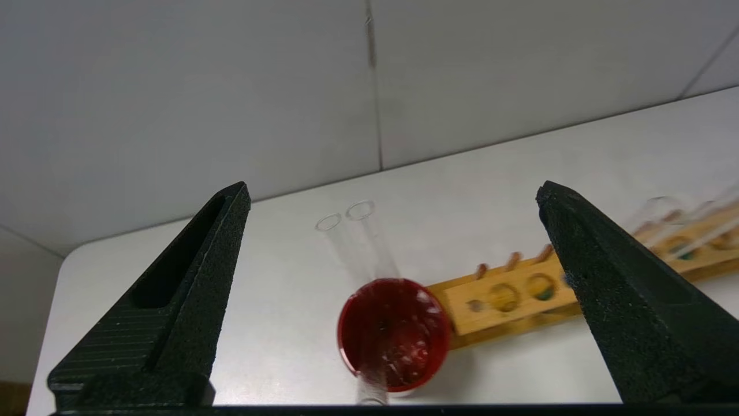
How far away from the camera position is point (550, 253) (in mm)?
309

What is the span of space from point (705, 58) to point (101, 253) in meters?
0.73

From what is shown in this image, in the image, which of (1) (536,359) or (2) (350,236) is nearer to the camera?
(1) (536,359)

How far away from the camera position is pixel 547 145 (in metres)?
0.45

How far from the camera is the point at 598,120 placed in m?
0.46

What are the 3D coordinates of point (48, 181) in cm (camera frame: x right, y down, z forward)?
(-30.4, -2.3, 35.3)

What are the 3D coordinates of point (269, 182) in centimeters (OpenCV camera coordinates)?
(-11.0, -2.6, 42.6)

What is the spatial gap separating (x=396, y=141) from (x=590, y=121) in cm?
25.7

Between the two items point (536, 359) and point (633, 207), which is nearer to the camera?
point (536, 359)

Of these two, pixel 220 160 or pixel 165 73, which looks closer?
pixel 165 73

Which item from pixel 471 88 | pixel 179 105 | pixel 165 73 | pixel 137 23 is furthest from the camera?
pixel 471 88

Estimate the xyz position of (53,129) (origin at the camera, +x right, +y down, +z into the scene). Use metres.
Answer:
(-0.260, -0.063, 0.307)

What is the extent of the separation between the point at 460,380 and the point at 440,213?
17.0cm

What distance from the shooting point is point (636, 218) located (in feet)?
1.28

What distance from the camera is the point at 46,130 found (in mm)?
307

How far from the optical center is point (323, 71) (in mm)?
318

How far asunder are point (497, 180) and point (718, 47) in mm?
276

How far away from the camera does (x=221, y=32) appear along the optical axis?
271 mm

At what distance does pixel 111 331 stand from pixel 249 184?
36.6cm

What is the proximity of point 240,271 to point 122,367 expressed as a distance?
35.8 centimetres

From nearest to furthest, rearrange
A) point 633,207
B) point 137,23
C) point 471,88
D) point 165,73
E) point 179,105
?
point 137,23 → point 165,73 → point 179,105 → point 471,88 → point 633,207

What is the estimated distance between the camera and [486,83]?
0.37 metres

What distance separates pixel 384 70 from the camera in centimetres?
33.0
